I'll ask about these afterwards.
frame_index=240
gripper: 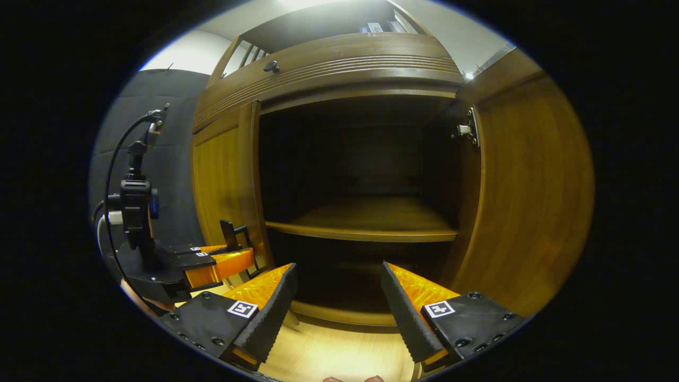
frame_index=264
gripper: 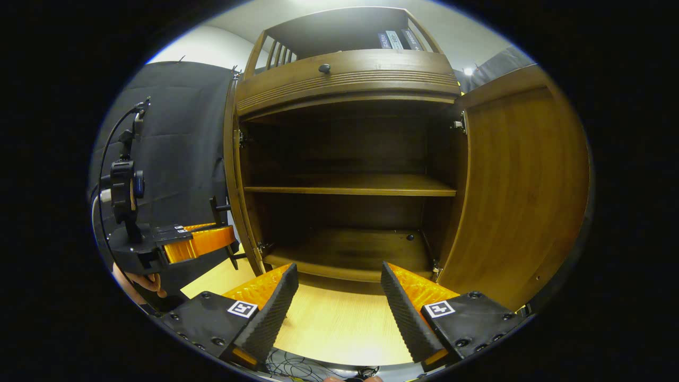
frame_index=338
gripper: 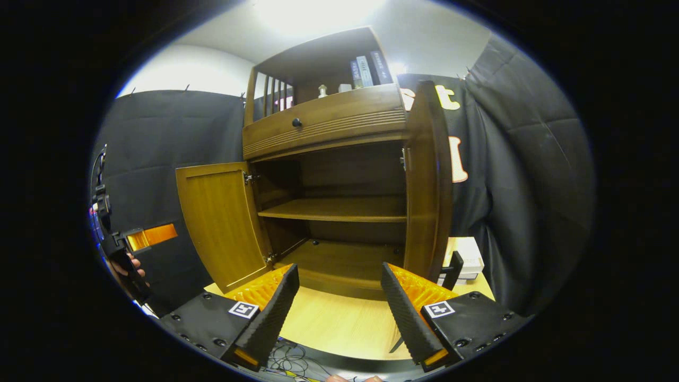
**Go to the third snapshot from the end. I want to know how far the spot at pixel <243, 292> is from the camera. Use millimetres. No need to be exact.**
82 mm from the camera.

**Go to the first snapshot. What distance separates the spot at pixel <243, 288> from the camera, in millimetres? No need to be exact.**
It's roughly 86 mm from the lens.

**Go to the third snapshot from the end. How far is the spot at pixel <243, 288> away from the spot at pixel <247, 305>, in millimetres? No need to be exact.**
approx 31 mm

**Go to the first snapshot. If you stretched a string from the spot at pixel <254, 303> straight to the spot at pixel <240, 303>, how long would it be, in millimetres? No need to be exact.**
12 mm

